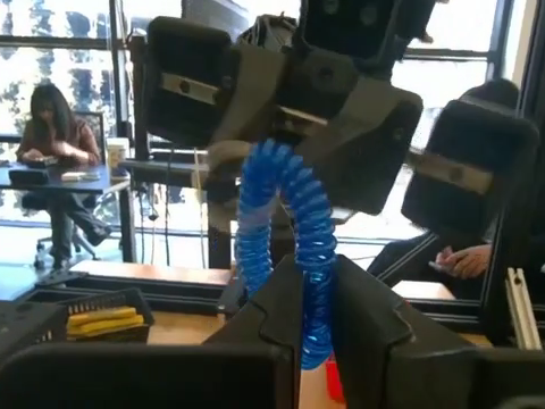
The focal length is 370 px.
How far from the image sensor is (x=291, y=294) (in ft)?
0.25

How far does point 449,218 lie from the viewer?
0.563 ft

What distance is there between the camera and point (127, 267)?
0.72 metres

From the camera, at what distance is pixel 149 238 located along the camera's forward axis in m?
2.48

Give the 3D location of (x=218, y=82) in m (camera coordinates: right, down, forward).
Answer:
(-0.027, -0.061, 0.184)

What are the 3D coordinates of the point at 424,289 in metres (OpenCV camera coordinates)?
(0.281, 0.157, 0.672)

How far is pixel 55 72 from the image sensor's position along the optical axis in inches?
121.53

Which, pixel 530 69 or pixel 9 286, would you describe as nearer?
pixel 530 69

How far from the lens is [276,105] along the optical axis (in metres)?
0.17

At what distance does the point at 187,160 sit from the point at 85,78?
2496mm

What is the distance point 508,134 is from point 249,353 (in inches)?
6.38

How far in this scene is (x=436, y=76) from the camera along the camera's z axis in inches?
117.94

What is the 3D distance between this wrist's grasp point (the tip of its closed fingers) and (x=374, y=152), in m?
0.07

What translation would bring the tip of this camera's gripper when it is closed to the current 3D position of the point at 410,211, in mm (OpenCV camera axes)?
(56, -16, 72)

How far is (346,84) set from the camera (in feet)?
0.58

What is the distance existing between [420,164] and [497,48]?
3.47 metres

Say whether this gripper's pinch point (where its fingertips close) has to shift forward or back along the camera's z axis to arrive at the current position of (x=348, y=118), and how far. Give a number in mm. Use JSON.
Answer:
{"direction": "forward", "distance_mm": 39}

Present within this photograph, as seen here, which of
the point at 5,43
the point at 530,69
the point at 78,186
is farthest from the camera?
the point at 5,43

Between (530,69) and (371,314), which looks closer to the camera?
(371,314)

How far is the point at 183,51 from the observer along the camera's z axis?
0.18m

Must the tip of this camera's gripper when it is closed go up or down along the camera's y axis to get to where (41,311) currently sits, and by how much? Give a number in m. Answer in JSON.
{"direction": "down", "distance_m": 0.065}

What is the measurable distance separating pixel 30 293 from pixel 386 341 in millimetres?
683

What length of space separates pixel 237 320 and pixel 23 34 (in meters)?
3.89

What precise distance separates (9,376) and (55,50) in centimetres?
373.1

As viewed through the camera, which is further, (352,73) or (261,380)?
(352,73)

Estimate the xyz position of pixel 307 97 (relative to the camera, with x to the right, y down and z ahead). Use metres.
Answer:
(0.017, -0.053, 0.181)

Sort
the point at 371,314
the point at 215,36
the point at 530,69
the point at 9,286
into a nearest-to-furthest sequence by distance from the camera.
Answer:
the point at 371,314 → the point at 215,36 → the point at 530,69 → the point at 9,286
